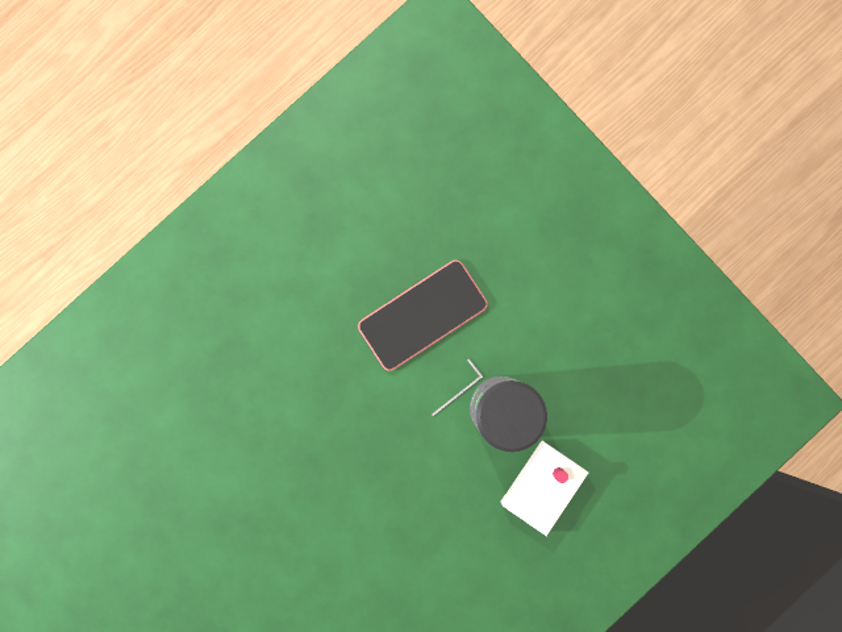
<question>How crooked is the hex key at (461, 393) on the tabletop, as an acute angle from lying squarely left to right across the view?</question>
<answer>38 degrees</answer>
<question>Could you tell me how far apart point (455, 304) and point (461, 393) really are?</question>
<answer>104 millimeters</answer>
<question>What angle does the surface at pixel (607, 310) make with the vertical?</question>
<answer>90 degrees</answer>
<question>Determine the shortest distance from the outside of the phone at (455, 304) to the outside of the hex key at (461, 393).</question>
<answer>38 millimeters</answer>
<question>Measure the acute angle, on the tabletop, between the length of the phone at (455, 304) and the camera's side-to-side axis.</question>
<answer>33 degrees</answer>
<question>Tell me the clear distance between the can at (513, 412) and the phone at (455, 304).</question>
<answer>69 millimeters</answer>
